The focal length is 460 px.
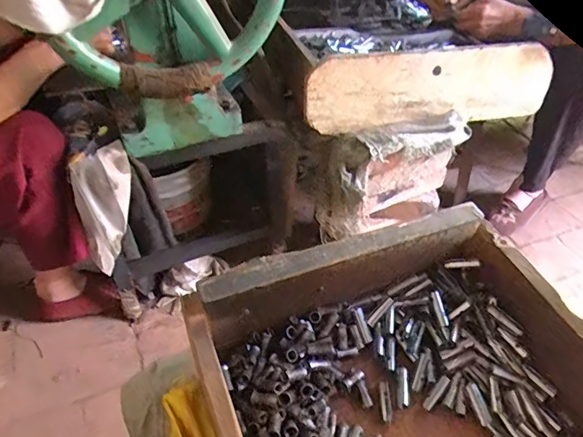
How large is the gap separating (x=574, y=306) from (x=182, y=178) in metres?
0.934

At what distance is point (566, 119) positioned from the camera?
102.2 centimetres

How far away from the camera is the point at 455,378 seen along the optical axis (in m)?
0.453

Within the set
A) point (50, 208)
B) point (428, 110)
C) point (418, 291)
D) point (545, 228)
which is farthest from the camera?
point (545, 228)

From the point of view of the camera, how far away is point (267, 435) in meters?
0.377

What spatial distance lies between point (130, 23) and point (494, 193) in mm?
1152

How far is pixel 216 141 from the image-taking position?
0.874 metres

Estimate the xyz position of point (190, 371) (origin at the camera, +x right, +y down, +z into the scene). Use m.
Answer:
(-0.106, 0.161, 0.484)

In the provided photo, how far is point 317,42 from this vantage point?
3.406 ft

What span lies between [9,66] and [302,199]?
2.500 feet

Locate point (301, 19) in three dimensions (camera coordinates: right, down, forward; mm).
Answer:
(35, -669, 1549)

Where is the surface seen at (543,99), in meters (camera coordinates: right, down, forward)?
(0.528, -0.250, 0.962)

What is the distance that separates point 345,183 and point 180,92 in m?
0.355

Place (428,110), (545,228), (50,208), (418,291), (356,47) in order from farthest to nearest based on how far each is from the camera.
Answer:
(545,228) → (356,47) → (428,110) → (50,208) → (418,291)

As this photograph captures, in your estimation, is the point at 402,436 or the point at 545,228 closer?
the point at 402,436

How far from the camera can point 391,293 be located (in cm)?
50.1

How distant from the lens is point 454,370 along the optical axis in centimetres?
45.6

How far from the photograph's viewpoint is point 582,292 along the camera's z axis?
1.104 m

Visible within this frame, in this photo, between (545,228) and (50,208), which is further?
(545,228)

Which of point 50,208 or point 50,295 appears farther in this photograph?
point 50,295

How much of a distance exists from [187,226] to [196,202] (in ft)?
0.278

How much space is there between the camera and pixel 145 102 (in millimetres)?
748

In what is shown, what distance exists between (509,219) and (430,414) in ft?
3.044
